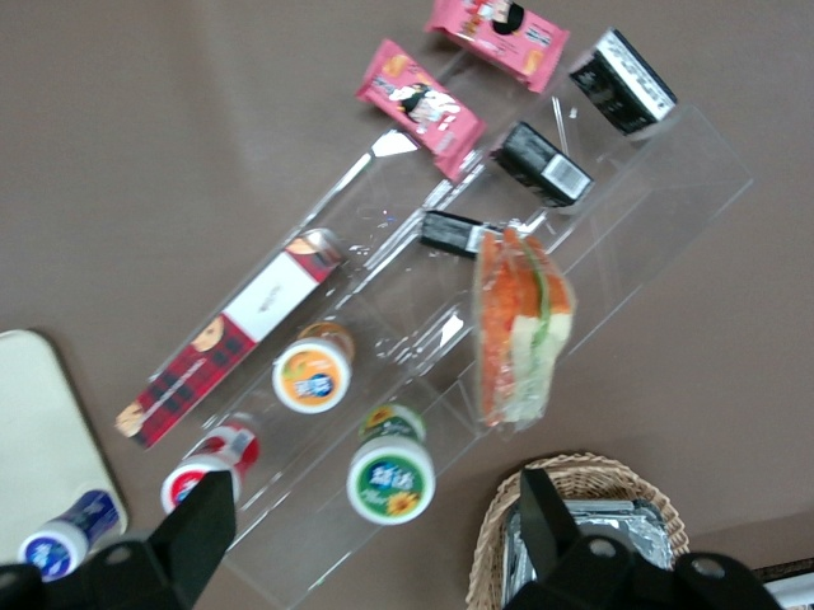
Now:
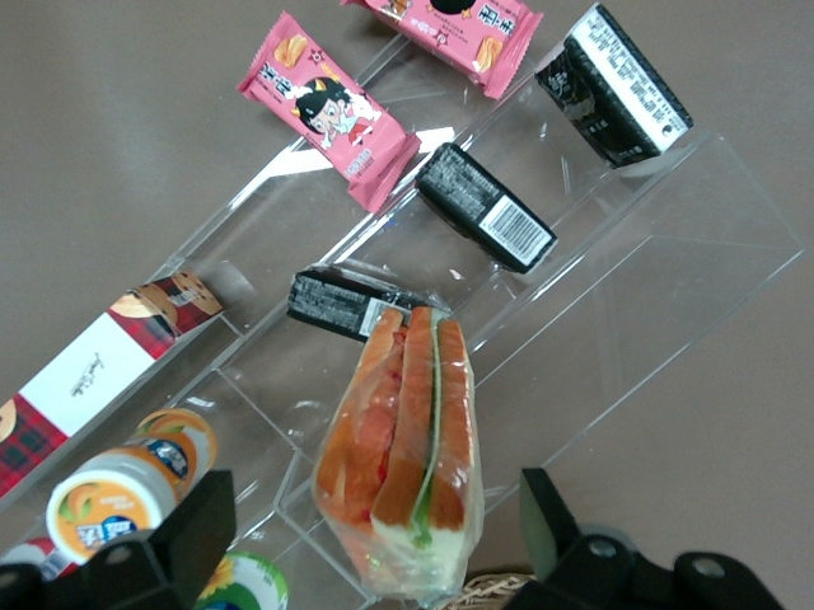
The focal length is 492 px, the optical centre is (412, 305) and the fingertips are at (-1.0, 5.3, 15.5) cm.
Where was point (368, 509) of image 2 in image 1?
[514, 314]
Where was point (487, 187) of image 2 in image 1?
[547, 149]
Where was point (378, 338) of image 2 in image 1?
[486, 247]
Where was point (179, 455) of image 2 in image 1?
[342, 344]
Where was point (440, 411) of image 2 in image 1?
[541, 272]
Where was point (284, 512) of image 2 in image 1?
[421, 379]
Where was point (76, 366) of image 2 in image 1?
[263, 291]
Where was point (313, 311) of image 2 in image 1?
[437, 236]
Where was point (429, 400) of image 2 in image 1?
[532, 271]
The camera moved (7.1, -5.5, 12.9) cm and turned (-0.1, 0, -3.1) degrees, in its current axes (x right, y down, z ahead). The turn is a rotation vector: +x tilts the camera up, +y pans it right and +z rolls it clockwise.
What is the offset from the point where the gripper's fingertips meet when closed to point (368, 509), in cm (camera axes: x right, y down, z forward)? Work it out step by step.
Match in image 1: (514, 314)
Lens distortion: small
Without the rotation = (514, 314) rotated by (0.1, 0, 3.1) degrees = (513, 319)
Disparity in y = 319 - 509 = -190 px
Pixels from centre = 319 - 305 = 14 px
Depth = (focal length * move down - pixels from centre * move ahead) / disparity = (492 * (-5.5) - 14 * 12.9) / (-190) = (-2706 - 180.6) / (-190) = -2886.6 / (-190) = 15.2 cm
Right of the camera = (x - centre x) * depth / focal length = (368 - 412) * 15.2 / 492 = -1.4 cm
Down from the camera = (y - centre y) * depth / focal length = (509 - 305) * 15.2 / 492 = 6.3 cm
Offset = (right, down, depth) - fingertips = (-1.4, 6.3, 15.2) - (-1.0, 5.3, 15.5) = (-0.4, 1.0, -0.3) cm
Between the fingers? yes
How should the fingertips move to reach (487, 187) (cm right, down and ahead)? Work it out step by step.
Match in image 1: (547, 149)
Lens distortion: small
Without the rotation = (547, 149) rotated by (0.1, 0, 3.1) degrees = (555, 156)
Disparity in x = 555 - 487 = 68 px
Pixels from centre = 555 - 412 = 143 px
Depth = (focal length * move right - pixels from centre * move ahead) / disparity = (492 * 7.1 - 143 * 12.9) / 68 = (3493.2 - 1844.7) / 68 = 1648.5 / 68 = 24.2 cm
Right of the camera = (x - centre x) * depth / focal length = (487 - 412) * 24.2 / 492 = 3.7 cm
Down from the camera = (y - centre y) * depth / focal length = (187 - 305) * 24.2 / 492 = -5.8 cm
Offset = (right, down, depth) - fingertips = (3.7, -5.8, 24.2) - (-1.0, 5.3, 15.5) = (4.7, -11.1, 8.7) cm
Between the fingers? no
